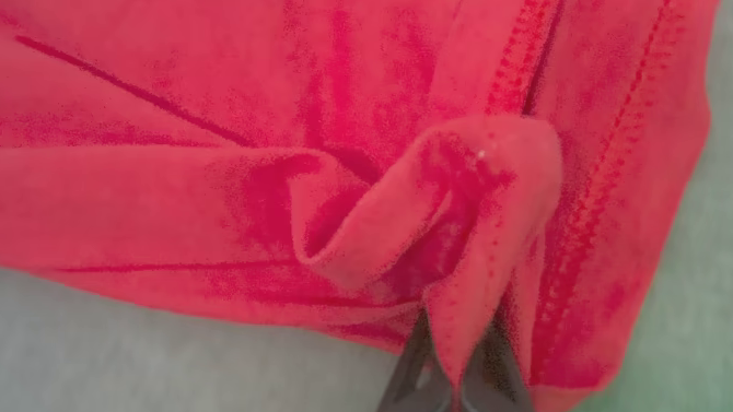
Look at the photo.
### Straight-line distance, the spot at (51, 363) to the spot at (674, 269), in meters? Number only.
0.119

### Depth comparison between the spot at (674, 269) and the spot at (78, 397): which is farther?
spot at (78, 397)

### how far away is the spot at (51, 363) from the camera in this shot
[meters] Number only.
0.114

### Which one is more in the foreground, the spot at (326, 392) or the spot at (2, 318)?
spot at (326, 392)

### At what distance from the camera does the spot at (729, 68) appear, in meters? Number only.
0.096

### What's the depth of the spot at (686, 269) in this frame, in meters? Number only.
0.088

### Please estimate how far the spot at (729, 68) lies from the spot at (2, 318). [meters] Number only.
0.153

